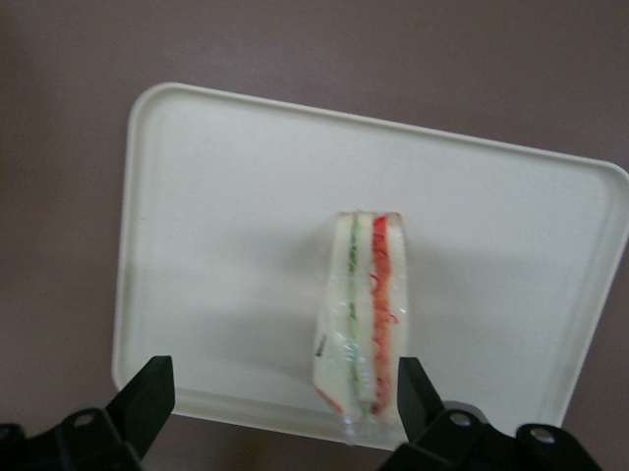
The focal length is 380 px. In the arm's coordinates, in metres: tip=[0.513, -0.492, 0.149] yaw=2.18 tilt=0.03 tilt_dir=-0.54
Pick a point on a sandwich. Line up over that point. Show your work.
Sandwich: pixel (366, 320)
Where the gripper would land: (305, 273)
Offset right in the image ≈ 0.043 m
Offset up in the image ≈ -0.019 m
Image right, in the arm's axes = (cos(yaw), sin(yaw)) = (cos(2.18), sin(2.18)) = (-0.572, 0.820)
Image up, in the arm's axes = (-sin(yaw), cos(yaw)) = (-0.820, -0.572)
Move = offset right × image right + offset up × image up = 0.043 × (-0.572, 0.820) + (-0.019) × (-0.820, -0.572) = (-0.009, 0.046) m
Goal = tip + move = (0.513, -0.492) + (-0.009, 0.046) = (0.504, -0.446) m
Length of the move = √((-0.009)² + 0.046²) = 0.047 m
Lined up to begin with (within 0.02 m)? 0.047 ≥ 0.02, so no
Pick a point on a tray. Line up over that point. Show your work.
Tray: pixel (226, 246)
Where the gripper would land: (305, 273)
Offset right in the image ≈ -0.063 m
Offset up in the image ≈ 0.023 m
Image right, in the arm's axes = (cos(yaw), sin(yaw)) = (cos(2.18), sin(2.18)) = (-0.572, 0.820)
Image up, in the arm's axes = (-sin(yaw), cos(yaw)) = (-0.820, -0.572)
Move = offset right × image right + offset up × image up = -0.063 × (-0.572, 0.820) + 0.023 × (-0.820, -0.572) = (0.017, -0.065) m
Goal = tip + move = (0.513, -0.492) + (0.017, -0.065) = (0.530, -0.557) m
Length of the move = √(0.017² + (-0.065)²) = 0.067 m
Lined up to begin with (within 0.02 m)? 0.067 ≥ 0.02, so no
